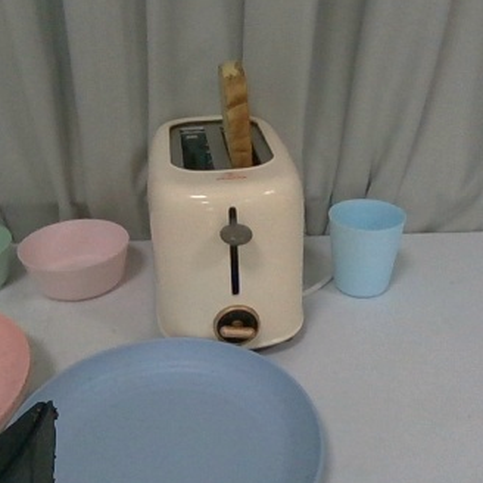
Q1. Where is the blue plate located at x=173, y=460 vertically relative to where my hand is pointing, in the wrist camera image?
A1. 10.3 inches down

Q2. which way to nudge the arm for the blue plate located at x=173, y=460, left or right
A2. left

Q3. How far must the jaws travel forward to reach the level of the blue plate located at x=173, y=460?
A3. approx. 8.9 inches

